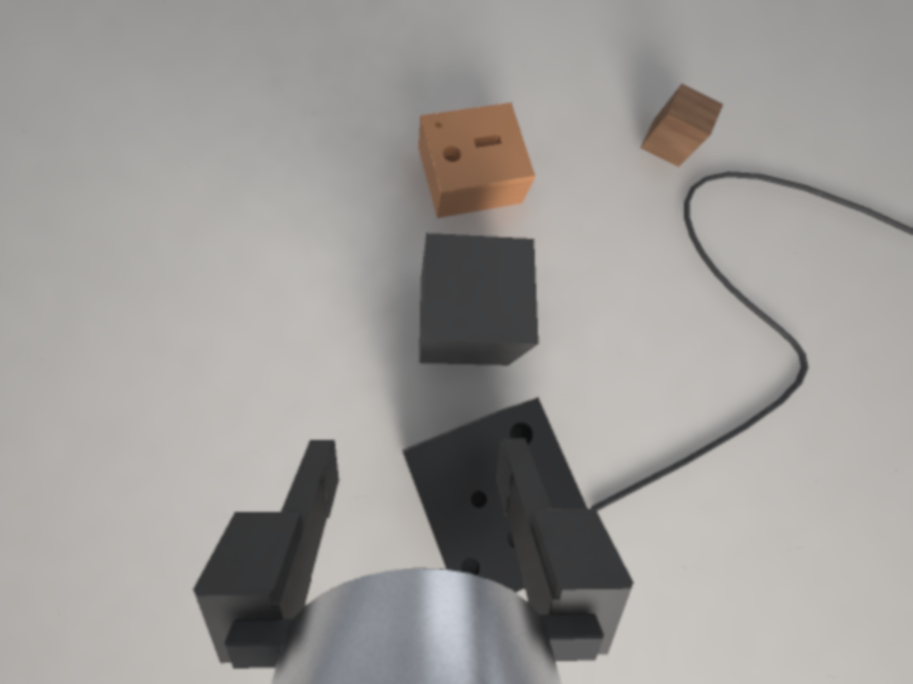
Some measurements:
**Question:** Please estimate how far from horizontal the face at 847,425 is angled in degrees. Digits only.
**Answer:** 0

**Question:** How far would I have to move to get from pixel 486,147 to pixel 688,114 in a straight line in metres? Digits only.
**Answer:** 0.153

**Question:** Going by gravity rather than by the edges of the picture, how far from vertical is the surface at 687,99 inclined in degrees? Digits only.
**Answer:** 90

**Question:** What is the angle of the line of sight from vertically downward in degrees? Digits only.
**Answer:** 16

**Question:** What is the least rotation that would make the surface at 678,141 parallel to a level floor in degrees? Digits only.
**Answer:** 90

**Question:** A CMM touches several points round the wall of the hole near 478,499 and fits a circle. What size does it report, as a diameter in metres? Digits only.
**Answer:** 0.008

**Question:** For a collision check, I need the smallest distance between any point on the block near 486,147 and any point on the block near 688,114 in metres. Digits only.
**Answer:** 0.110

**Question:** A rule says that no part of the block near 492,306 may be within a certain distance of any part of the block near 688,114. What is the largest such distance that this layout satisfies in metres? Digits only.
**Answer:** 0.164

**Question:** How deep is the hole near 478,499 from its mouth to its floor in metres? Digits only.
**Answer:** 0.011

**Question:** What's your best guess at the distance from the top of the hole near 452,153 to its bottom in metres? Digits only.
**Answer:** 0.009

